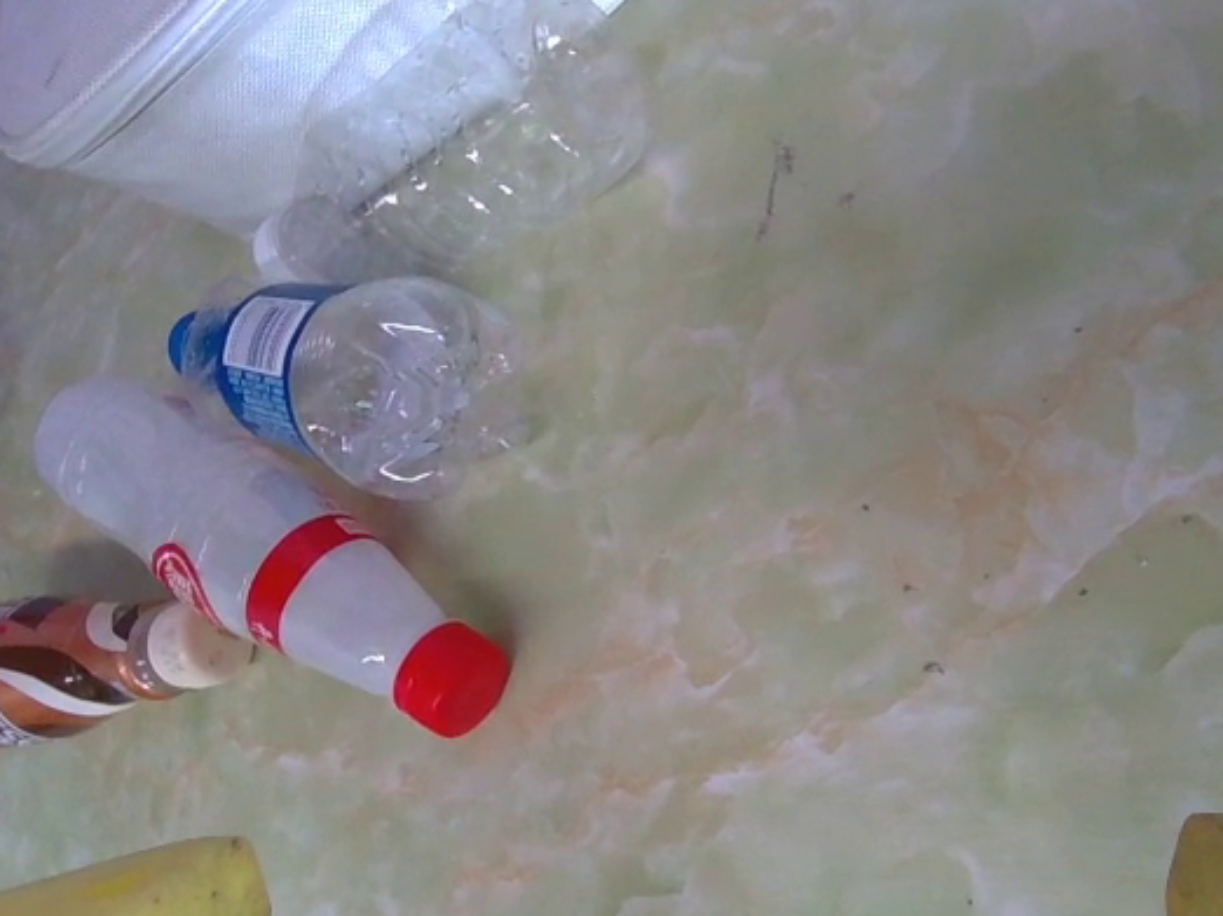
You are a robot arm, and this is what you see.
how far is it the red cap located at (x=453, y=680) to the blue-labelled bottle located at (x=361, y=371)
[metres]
It's about 0.089m.
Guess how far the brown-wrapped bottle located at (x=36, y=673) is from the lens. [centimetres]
It's 33.0cm away.
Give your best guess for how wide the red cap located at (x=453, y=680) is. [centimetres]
Best guess: 3.1cm.
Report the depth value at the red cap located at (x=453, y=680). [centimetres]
25.6cm from the camera.
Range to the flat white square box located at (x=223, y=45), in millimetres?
It's roughly 260mm from the lens.
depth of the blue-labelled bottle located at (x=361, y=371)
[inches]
The depth is 9.8in.
